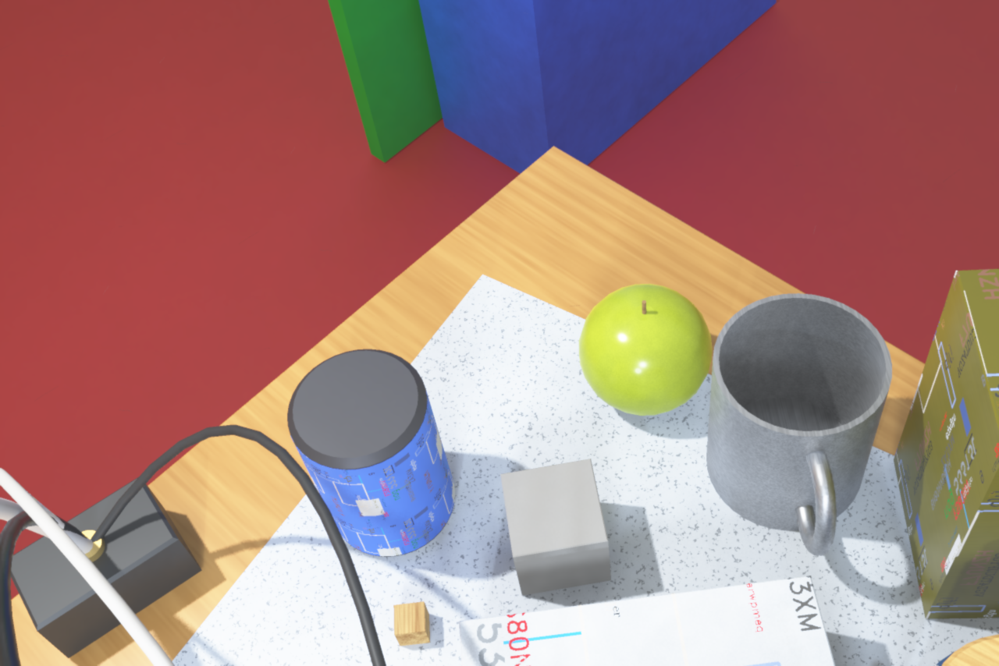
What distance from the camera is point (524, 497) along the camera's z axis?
2.006 feet

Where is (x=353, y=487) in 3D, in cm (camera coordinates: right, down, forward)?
(-7.5, 7.9, 58.5)

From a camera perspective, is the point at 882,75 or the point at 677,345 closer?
the point at 677,345

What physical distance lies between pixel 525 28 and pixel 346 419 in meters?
1.052

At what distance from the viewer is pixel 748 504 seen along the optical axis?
63.0 cm

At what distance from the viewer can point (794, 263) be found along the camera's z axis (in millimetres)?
1635

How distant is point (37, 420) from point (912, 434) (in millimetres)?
1343

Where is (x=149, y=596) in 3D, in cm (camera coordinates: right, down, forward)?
(-20.0, 15.1, 64.8)

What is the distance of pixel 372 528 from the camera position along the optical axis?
2.041 ft

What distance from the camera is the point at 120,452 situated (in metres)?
1.572

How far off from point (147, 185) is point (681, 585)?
148.4cm

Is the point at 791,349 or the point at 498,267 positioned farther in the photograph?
the point at 498,267

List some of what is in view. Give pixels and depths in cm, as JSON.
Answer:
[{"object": "mug", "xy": [795, 388], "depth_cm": 67.4}, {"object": "block", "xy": [411, 623], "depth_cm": 61.2}]

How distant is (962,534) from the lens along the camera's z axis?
0.524 metres

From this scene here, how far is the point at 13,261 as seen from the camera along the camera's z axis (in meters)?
1.814

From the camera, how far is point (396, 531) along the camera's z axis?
62.7 cm

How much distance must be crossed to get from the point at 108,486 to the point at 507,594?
1056mm

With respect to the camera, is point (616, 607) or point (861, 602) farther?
point (861, 602)
